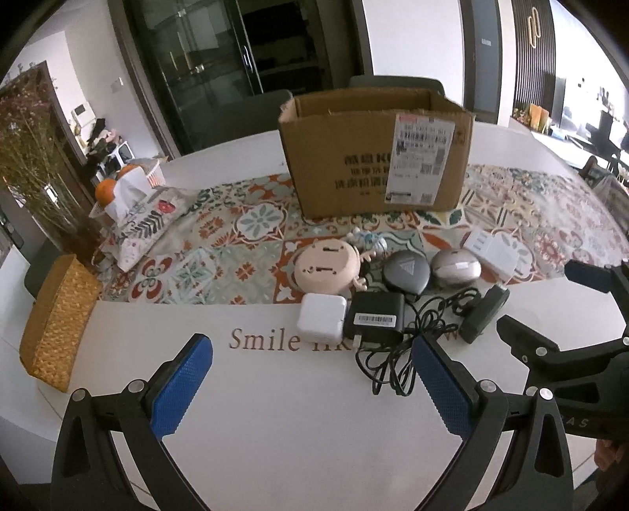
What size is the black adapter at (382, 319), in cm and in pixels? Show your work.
True size ≈ 5.4 cm
Edges: (345, 318), (404, 320)
Size in the image = √((404 - 345)² + (320 - 318)²) = 59 px
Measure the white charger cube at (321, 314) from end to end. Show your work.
True size ≈ 4.7 cm
Edges: (318, 343), (324, 294)
Size in the image = √((324 - 318)² + (343 - 294)²) = 49 px
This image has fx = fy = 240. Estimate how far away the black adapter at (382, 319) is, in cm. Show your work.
Distance from the camera = focal length × true size / size in the image = 240 × 5.4 / 59 = 22.0 cm
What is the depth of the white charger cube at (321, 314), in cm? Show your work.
Distance from the camera = focal length × true size / size in the image = 240 × 4.7 / 49 = 23.0 cm
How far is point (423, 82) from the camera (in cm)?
61.9
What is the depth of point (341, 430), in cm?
18.0
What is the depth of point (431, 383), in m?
0.086
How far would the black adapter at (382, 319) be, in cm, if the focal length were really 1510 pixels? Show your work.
Distance from the camera = focal length × true size / size in the image = 1510 × 5.4 / 59 = 138.2 cm
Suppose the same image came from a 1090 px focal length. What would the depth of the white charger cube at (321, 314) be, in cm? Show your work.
Distance from the camera = focal length × true size / size in the image = 1090 × 4.7 / 49 = 104.6 cm
